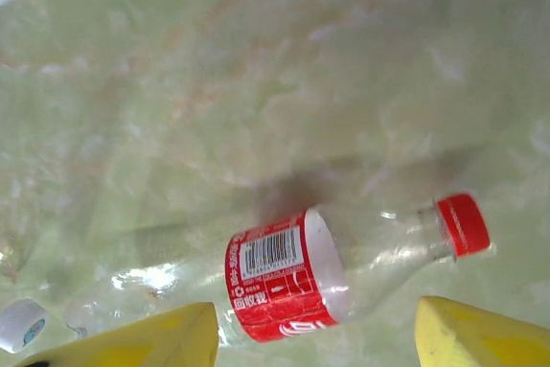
**How far forward is the red-label bottle at 283,278, measured from the fingertips along where the gripper points? Report lengths in cm.**
roughly 7.1 cm

**side-to-side offset of the red-label bottle at 283,278 from fingertips
Report lengths in cm.**
1.4 cm to the left

